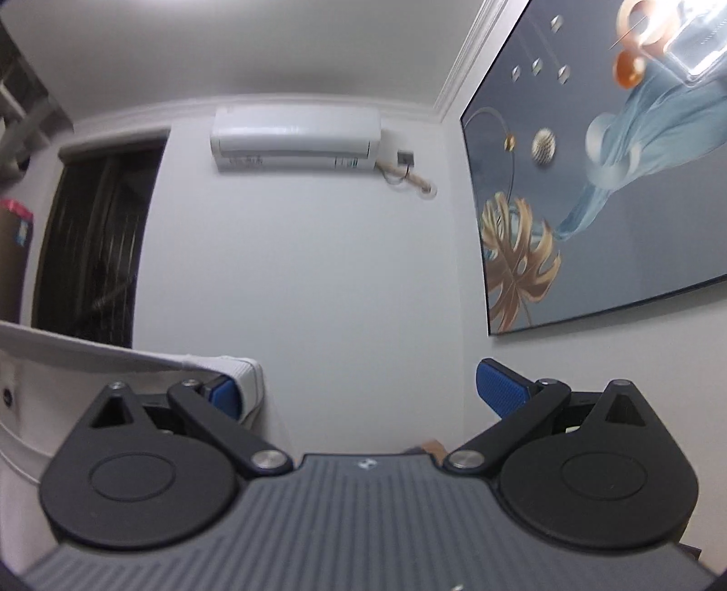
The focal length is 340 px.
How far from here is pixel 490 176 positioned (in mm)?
1200

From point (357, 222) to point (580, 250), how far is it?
1049 millimetres

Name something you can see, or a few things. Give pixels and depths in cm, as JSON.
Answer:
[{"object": "painting", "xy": [613, 181], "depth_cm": 58.9}]

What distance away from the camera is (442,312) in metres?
1.51

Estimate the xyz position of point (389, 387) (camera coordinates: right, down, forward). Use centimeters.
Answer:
(8.3, 44.5, 139.9)

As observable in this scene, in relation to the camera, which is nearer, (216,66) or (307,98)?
(216,66)

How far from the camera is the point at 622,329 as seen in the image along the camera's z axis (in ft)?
1.97

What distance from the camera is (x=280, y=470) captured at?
5.4 cm

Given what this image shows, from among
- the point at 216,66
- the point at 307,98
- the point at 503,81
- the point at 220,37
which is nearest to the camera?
the point at 503,81

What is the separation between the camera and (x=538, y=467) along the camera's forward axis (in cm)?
5.0

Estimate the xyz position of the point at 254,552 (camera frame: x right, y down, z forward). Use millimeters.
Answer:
(-16, 37, 33)

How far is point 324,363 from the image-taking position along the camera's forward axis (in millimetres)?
1389

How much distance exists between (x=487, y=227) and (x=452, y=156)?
0.57 metres

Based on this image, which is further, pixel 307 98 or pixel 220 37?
pixel 307 98

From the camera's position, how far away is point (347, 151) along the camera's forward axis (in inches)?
59.25

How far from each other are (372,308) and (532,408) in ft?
4.61

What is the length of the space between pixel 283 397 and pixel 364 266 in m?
0.68

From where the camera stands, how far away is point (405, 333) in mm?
1467
